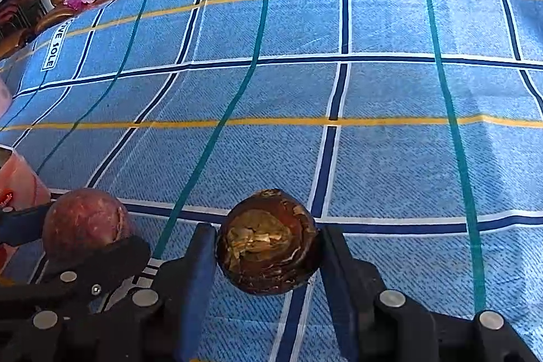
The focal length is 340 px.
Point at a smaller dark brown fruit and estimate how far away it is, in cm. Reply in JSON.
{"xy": [268, 247], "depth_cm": 10.6}
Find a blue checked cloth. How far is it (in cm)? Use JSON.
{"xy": [426, 104], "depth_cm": 21.0}
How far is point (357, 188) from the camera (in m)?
0.174
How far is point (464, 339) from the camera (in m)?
0.062
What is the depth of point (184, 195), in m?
0.196
